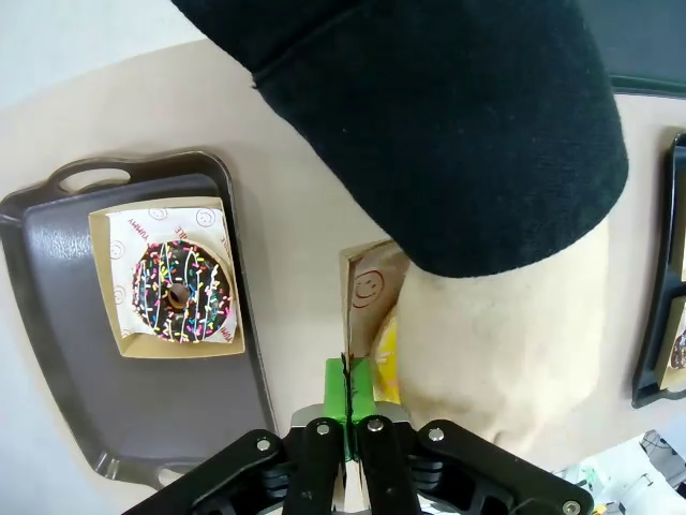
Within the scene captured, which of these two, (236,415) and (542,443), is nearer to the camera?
(236,415)

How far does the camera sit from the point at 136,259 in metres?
0.319

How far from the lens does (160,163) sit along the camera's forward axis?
0.997 feet

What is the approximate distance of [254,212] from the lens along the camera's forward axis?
34.2cm

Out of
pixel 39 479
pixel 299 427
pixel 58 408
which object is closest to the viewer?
pixel 299 427

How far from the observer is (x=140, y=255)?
0.316 metres

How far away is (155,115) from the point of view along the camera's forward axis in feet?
1.019

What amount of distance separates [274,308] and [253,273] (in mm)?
41

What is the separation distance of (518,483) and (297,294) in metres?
0.297

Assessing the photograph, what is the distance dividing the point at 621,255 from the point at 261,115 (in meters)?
0.420

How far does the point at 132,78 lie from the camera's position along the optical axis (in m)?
0.299

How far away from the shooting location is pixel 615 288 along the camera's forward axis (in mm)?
386

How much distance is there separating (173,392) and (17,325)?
234 millimetres

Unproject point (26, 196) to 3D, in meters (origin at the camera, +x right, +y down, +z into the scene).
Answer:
(-0.328, -0.069, 0.304)

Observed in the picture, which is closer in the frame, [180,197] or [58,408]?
[180,197]

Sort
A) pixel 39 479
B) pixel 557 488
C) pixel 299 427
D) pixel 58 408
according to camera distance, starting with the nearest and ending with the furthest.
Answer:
pixel 557 488, pixel 299 427, pixel 58 408, pixel 39 479

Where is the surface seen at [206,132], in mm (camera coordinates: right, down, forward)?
(-121, -116, 319)

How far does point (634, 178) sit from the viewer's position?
13.68 inches

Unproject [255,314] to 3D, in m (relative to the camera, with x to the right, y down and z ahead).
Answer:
(-0.084, 0.051, 0.370)

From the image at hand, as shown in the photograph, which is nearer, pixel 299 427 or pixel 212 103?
pixel 299 427

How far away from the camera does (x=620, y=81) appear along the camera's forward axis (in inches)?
12.36

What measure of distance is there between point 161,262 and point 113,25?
0.800ft

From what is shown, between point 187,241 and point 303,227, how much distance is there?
10.5 centimetres
